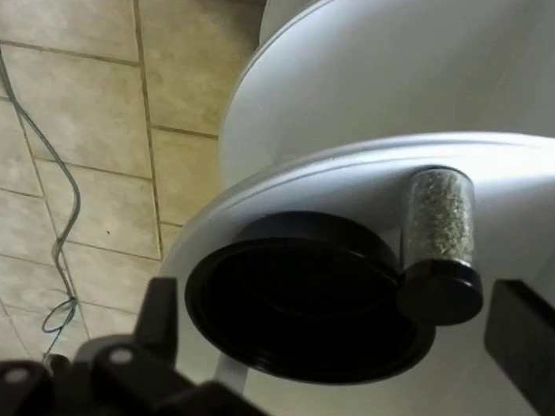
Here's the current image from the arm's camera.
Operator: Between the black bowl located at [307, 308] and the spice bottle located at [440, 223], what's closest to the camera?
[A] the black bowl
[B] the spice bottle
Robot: [B]
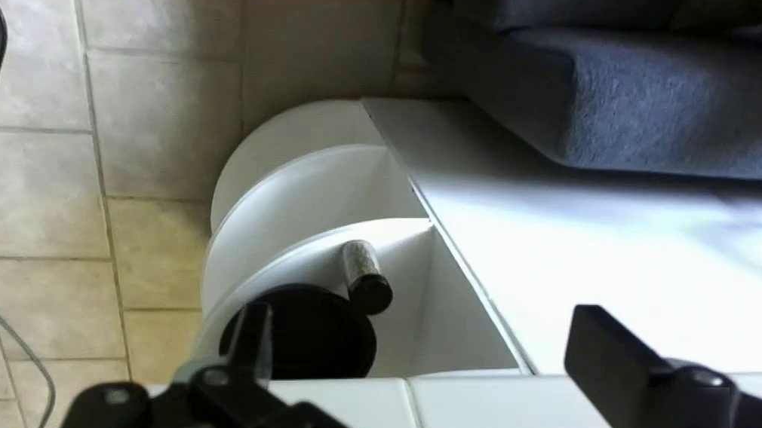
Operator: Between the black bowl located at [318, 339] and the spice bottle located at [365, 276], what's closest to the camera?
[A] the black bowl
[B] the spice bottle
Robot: [B]
